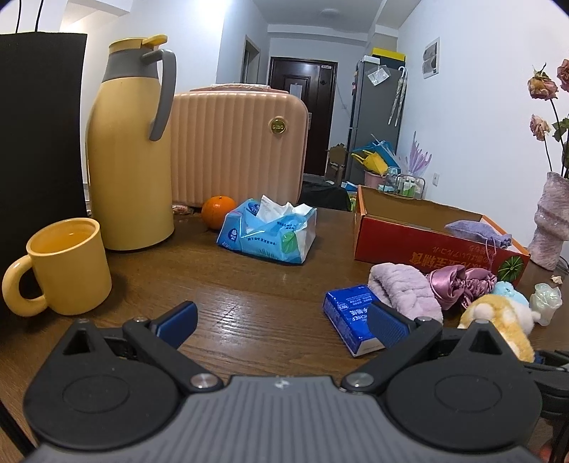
How far back is the point at <488, 95> relative to the point at <368, 226>, as seen by the camera? Tell me briefly.
My estimate is 57.4 centimetres.
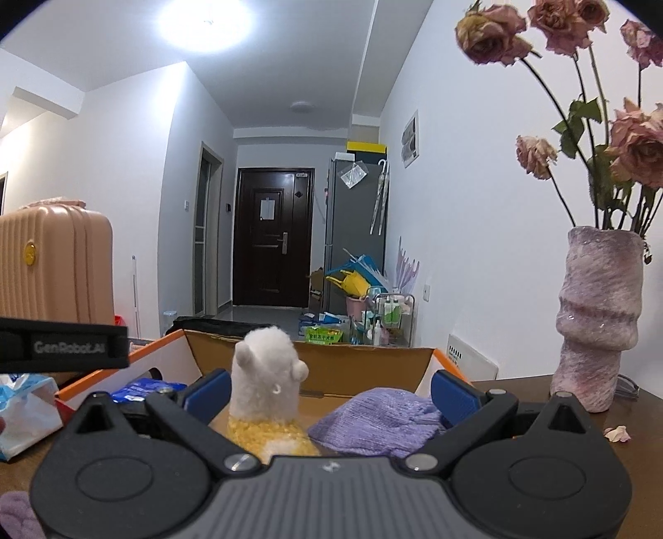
How far back is the point at <160, 259> relative to the point at <447, 470>, as seen by the camera? Tell me briefly.
My estimate is 229.5 centimetres.
